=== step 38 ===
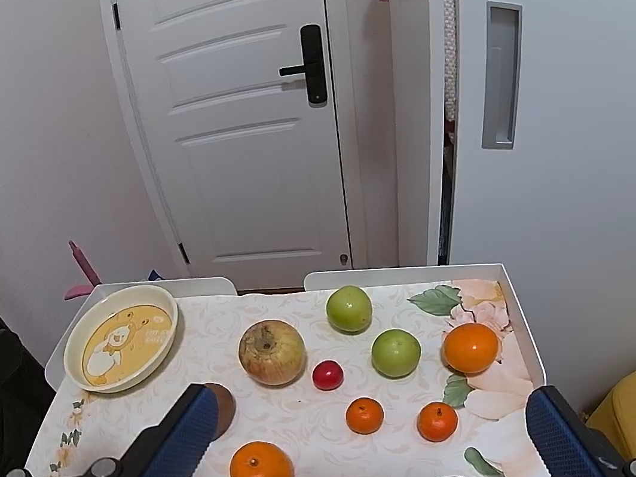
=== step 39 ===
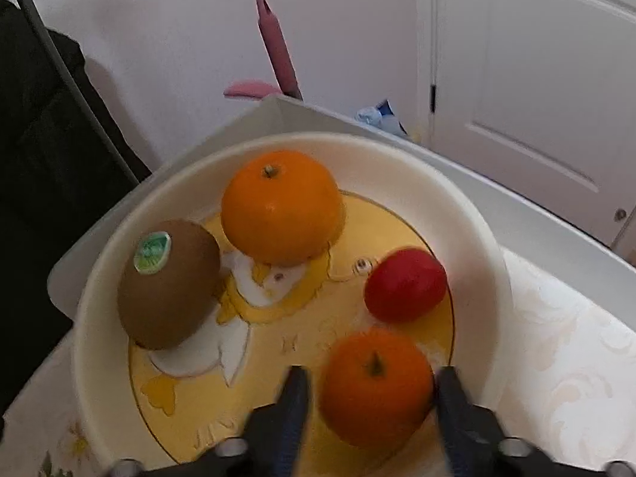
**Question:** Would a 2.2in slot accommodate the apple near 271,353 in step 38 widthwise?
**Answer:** Nope

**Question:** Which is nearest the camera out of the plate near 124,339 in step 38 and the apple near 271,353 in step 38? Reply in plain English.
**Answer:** The apple is the nearer one.

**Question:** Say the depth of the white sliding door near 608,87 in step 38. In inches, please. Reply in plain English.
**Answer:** 14.4in.

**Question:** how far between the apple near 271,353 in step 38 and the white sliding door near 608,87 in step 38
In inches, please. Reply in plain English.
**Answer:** About 21.4in apart.

